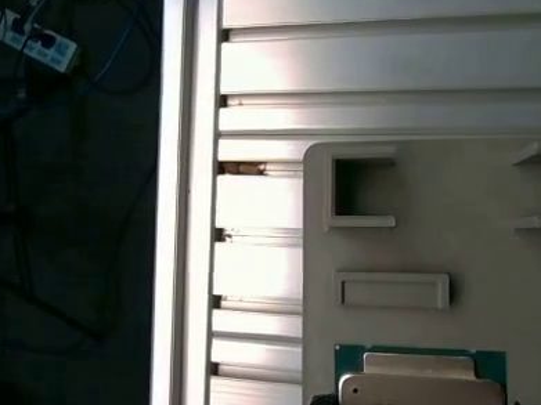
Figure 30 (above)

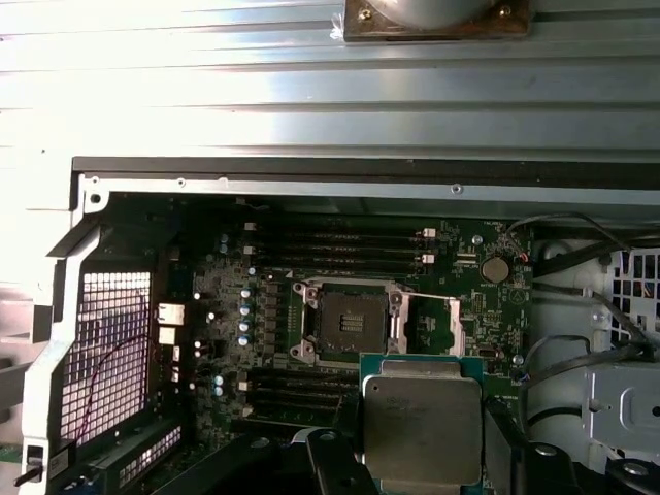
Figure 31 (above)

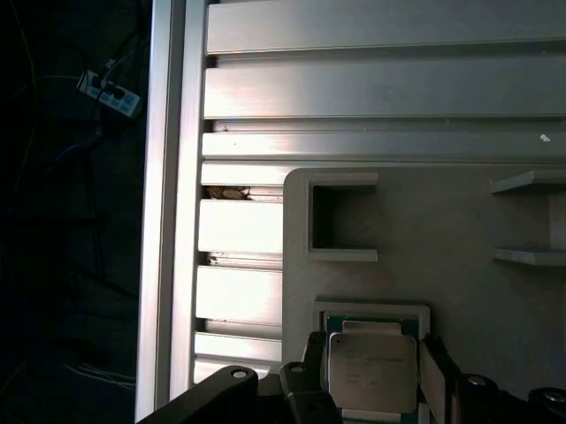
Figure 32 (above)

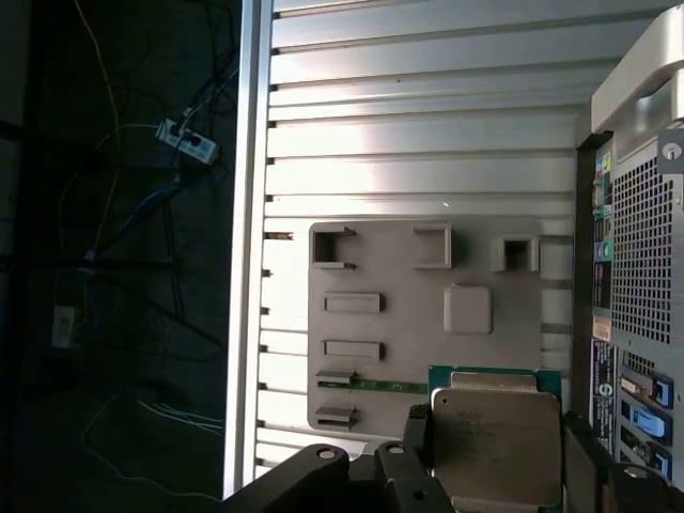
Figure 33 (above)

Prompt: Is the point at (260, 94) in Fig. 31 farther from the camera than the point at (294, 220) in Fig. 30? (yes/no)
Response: yes

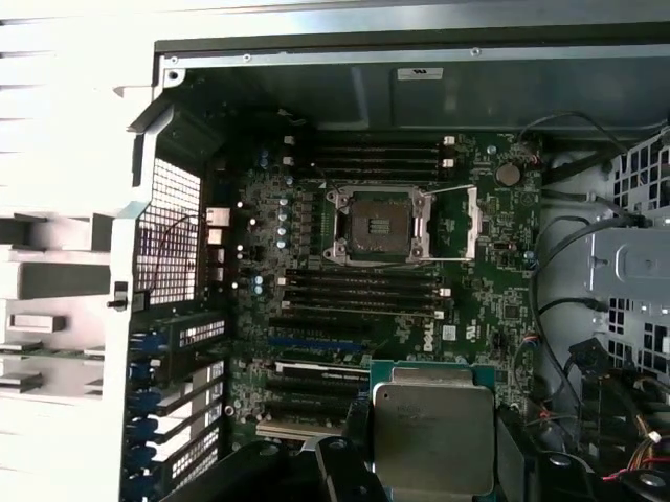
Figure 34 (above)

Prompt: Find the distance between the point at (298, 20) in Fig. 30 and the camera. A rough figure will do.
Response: 32 cm

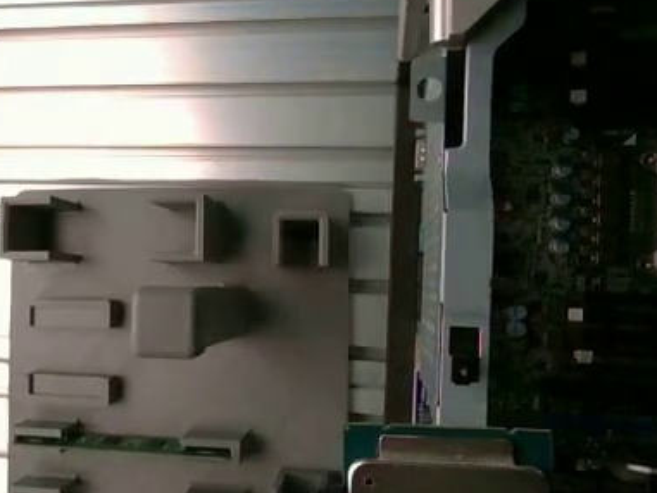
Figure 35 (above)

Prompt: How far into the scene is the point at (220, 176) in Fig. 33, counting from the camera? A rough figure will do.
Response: 132 cm

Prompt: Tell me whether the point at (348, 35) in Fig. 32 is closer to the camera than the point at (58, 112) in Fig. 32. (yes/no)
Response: yes

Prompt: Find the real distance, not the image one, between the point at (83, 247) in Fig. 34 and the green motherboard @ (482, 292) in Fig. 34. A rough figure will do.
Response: 39 cm

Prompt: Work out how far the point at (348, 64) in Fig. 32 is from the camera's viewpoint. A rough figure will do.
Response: 19 cm

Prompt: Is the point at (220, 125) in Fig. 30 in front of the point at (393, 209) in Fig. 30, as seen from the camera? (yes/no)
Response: no

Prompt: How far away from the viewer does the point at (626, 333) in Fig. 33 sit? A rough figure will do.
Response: 25 cm

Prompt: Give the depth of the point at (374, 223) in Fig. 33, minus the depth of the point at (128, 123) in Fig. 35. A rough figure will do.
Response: -7 cm

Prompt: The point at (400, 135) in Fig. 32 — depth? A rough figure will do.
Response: 18 cm

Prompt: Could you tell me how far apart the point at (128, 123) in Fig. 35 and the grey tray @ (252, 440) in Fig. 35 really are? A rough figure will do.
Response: 21 cm

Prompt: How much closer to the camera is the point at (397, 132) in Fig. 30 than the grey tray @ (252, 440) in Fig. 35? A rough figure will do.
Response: 10 cm

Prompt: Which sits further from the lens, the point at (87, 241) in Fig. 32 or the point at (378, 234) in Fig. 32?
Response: the point at (87, 241) in Fig. 32

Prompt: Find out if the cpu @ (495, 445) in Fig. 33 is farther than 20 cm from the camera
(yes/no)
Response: no

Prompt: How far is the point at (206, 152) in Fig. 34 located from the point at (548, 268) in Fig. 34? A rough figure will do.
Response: 32 cm

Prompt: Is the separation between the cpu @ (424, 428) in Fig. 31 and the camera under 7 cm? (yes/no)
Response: no

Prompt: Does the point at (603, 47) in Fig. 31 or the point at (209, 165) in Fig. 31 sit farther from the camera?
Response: the point at (603, 47) in Fig. 31

